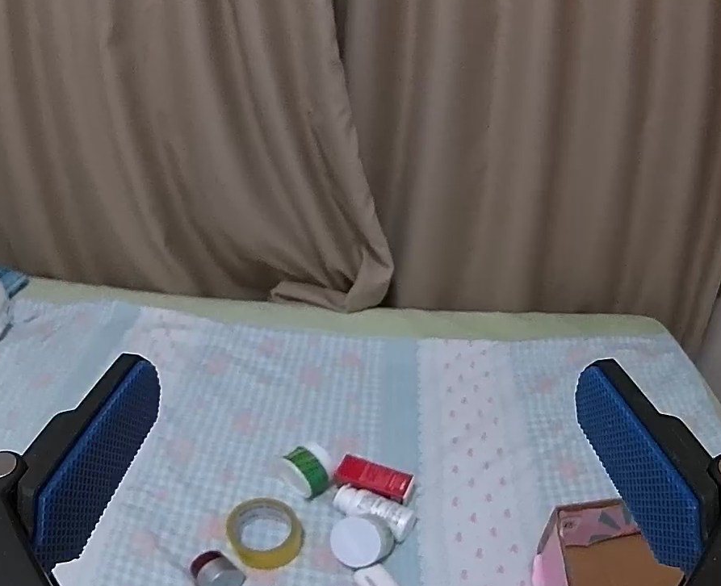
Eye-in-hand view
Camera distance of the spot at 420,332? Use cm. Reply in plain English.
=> Relative to the camera, the spot at 420,332 sits at a depth of 99.8cm.
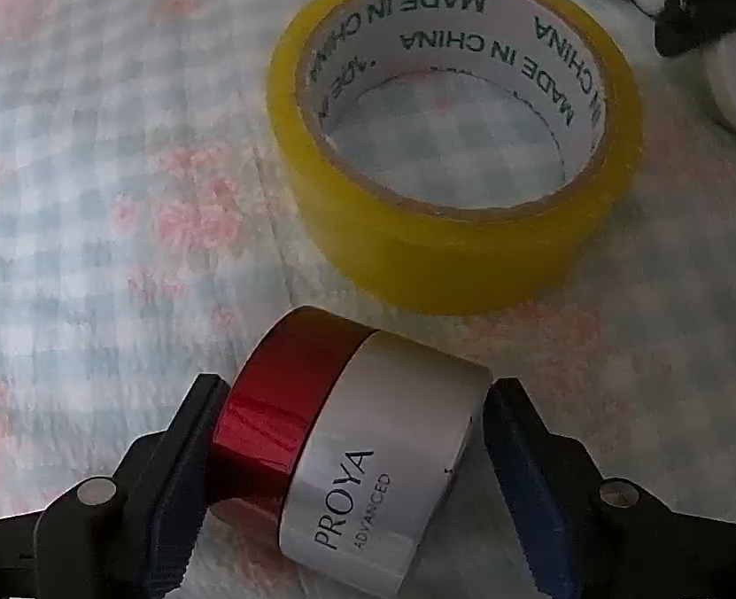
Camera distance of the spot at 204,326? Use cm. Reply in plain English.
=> Relative to the camera, the spot at 204,326 sits at a depth of 13.1cm.
